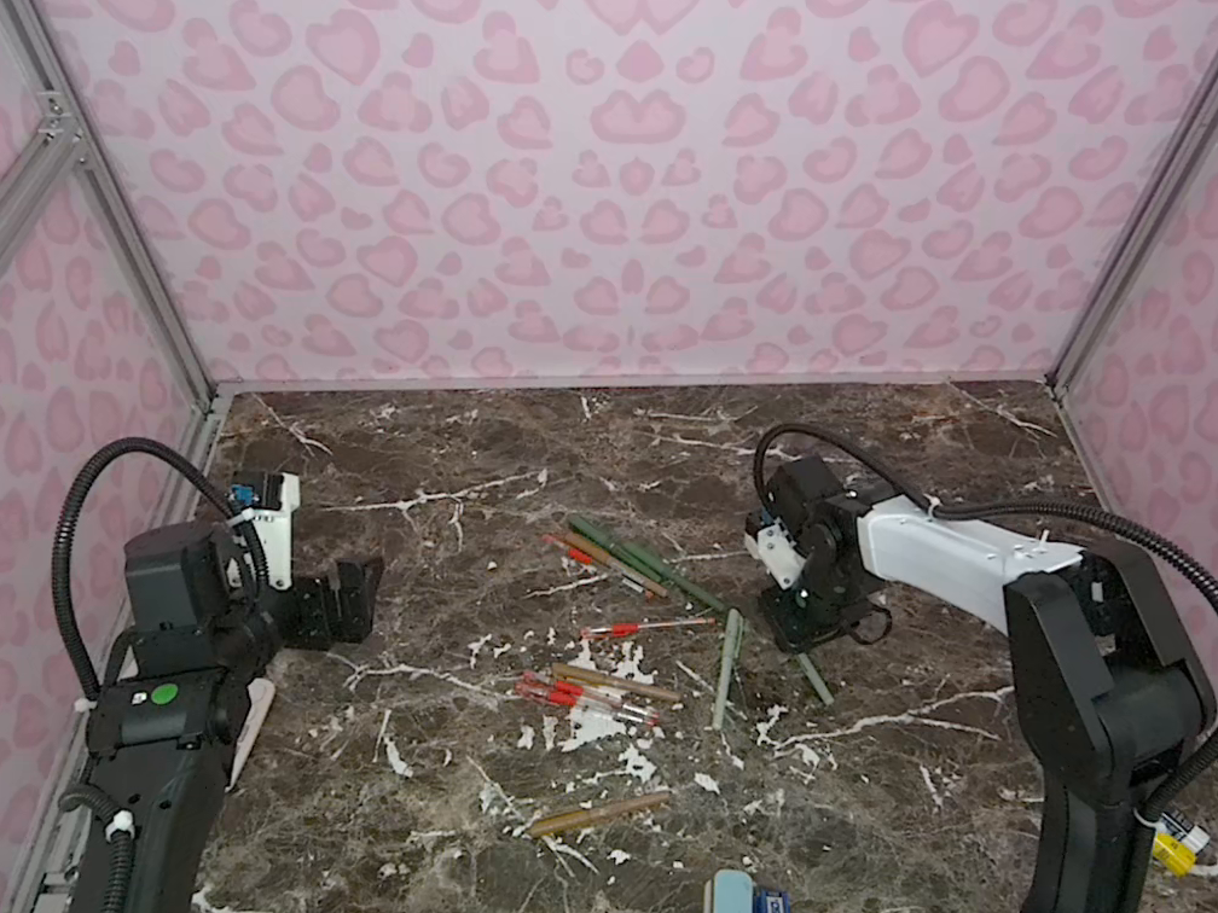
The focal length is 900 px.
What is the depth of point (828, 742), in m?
0.909
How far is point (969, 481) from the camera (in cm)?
112.6
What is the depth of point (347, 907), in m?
0.819
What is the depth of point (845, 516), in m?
0.734
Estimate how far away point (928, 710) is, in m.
0.936
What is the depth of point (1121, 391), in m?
1.154
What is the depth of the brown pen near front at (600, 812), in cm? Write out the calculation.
Physical span ≈ 14.0 cm
Edge pixels: (530, 830), (671, 795)
Apparent span = √((671 - 530)² + (830 - 795)²) = 145 px
Depth = focal length × physical span / apparent span = 900 × 14.0 / 145 = 86.9 cm
